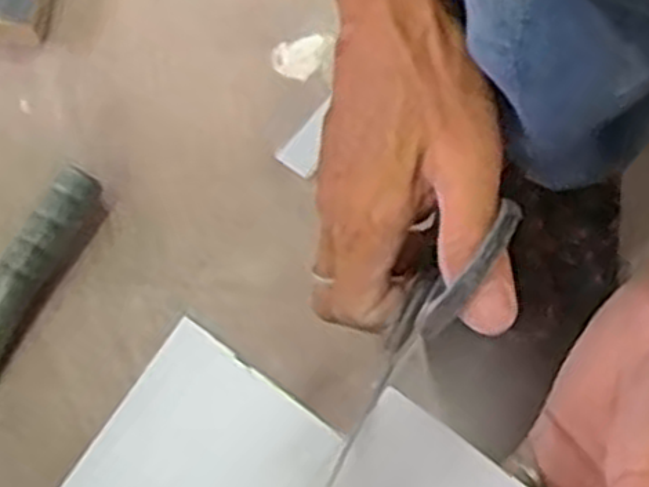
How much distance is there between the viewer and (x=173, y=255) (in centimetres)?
52.8

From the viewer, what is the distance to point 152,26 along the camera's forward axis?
22.78 inches

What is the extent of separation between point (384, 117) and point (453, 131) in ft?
0.097

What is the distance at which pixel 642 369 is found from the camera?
12.82 inches

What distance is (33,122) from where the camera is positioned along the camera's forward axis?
0.562m

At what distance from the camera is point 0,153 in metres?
0.554

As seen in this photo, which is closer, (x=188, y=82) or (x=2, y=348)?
(x=2, y=348)

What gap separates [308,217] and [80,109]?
0.148 m

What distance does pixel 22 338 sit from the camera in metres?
0.513

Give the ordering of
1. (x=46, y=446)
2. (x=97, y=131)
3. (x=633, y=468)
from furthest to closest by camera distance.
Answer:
1. (x=97, y=131)
2. (x=46, y=446)
3. (x=633, y=468)

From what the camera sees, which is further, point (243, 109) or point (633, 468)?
point (243, 109)

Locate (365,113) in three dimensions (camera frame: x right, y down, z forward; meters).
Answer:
(0.015, -0.047, 0.355)

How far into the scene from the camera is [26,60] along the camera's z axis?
574mm

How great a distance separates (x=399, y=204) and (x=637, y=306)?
0.089 meters

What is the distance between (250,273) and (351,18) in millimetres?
202

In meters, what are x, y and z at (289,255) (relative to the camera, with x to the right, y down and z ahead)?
(-0.019, 0.007, 0.531)

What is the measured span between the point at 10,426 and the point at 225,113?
204mm

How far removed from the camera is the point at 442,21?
1.121 feet

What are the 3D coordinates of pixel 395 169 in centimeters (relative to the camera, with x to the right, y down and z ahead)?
(2.5, -2.7, 34.8)

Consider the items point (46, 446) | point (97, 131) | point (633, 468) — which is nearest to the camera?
point (633, 468)

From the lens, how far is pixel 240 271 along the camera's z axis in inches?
20.78

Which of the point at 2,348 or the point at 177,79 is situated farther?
the point at 177,79
